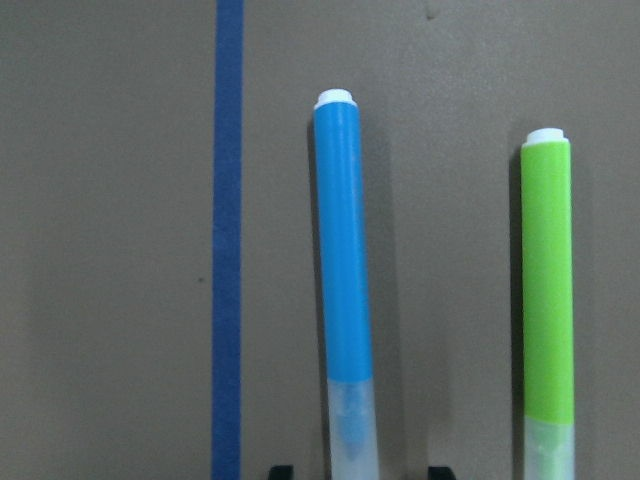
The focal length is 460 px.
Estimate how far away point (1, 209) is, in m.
0.165
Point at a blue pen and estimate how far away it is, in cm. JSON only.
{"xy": [336, 117], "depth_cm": 15.4}
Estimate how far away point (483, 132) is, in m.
0.167
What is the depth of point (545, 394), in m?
0.150
